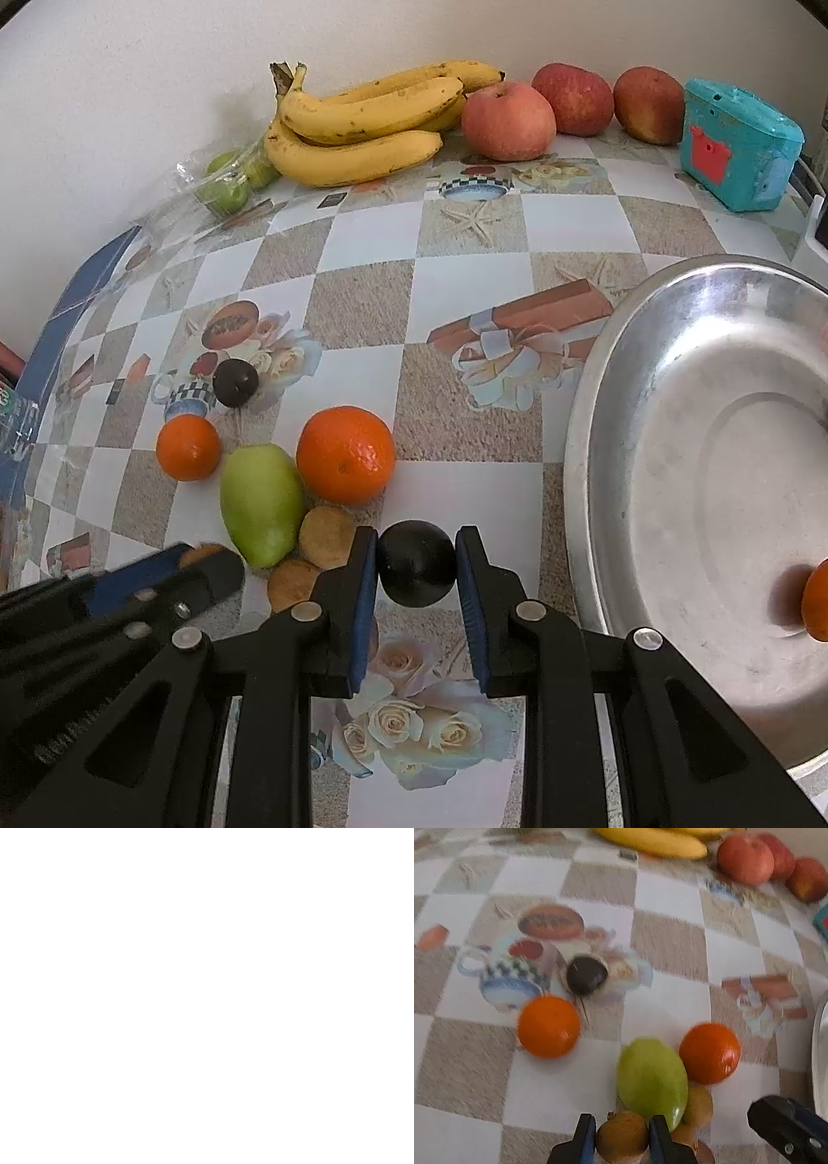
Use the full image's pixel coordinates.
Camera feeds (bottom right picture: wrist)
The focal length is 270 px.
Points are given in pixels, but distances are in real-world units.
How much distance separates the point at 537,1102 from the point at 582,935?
0.128 m

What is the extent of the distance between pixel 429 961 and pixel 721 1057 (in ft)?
0.724

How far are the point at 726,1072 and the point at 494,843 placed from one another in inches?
13.01

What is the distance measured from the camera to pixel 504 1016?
163 millimetres

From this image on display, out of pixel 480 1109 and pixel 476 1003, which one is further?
pixel 476 1003

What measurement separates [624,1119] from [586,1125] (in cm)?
1.7

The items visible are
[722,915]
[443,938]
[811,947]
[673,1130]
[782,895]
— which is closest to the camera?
[673,1130]

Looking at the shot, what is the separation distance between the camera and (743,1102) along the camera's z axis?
0.166 metres

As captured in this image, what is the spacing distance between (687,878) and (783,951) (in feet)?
0.423

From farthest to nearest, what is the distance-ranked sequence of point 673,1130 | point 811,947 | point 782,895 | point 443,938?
point 782,895 > point 811,947 > point 443,938 > point 673,1130

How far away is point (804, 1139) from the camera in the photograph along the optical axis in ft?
0.305

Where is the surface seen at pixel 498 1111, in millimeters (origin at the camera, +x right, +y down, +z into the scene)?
(-72, 65, 134)

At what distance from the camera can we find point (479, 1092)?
13.7 cm

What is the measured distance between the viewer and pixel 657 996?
192mm

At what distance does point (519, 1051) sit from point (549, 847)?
22.6 cm

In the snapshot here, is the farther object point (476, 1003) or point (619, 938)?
point (619, 938)

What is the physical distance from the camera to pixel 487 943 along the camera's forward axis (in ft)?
0.616

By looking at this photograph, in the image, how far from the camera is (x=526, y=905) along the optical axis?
211 millimetres

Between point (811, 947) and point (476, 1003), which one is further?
point (811, 947)

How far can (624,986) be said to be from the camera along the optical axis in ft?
0.623

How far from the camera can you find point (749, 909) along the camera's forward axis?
0.891ft

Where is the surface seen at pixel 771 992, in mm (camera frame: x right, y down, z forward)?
(138, -9, 220)

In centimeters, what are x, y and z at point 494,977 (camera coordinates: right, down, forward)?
(-8.9, -1.6, 17.5)
